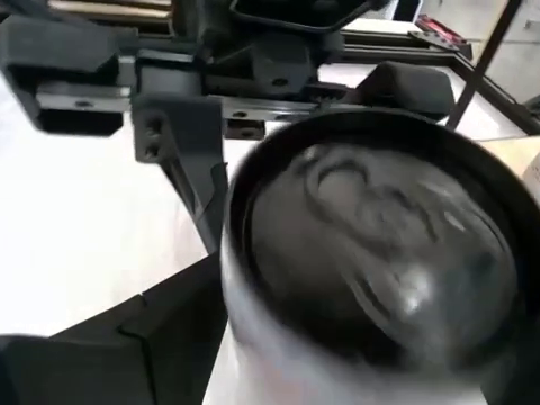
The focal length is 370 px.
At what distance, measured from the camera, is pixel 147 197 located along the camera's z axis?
0.883 feet

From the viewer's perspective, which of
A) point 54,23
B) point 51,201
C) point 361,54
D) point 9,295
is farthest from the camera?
point 361,54

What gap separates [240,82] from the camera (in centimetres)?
14.2

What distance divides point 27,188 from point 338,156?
249 mm

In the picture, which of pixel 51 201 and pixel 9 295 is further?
pixel 51 201

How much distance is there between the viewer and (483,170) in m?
0.082

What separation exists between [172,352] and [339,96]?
129 mm

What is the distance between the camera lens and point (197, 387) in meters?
0.083

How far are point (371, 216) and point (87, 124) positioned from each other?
12.3 cm

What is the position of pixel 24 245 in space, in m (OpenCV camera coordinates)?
(-0.145, 0.026, 0.230)

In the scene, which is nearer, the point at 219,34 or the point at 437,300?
the point at 437,300

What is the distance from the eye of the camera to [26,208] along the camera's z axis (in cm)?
25.0

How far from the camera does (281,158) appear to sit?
0.087 m

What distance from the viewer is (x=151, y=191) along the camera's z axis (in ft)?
0.896

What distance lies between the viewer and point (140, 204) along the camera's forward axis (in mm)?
264

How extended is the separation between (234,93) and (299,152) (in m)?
0.071

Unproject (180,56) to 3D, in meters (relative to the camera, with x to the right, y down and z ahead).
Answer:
(-0.032, -0.053, 0.135)

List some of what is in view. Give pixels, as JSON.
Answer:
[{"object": "can", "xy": [384, 259]}]
